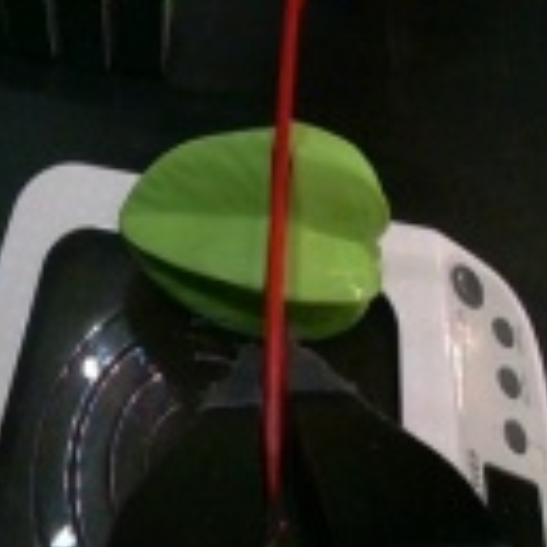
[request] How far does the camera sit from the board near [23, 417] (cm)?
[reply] 20.9 centimetres
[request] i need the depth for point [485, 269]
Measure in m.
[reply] 0.250 metres
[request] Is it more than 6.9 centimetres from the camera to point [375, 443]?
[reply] yes
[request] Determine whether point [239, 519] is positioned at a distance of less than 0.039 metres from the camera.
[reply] no
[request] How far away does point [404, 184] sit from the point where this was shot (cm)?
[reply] 31.2 centimetres
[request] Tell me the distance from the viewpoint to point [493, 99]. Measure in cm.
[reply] 34.8 centimetres
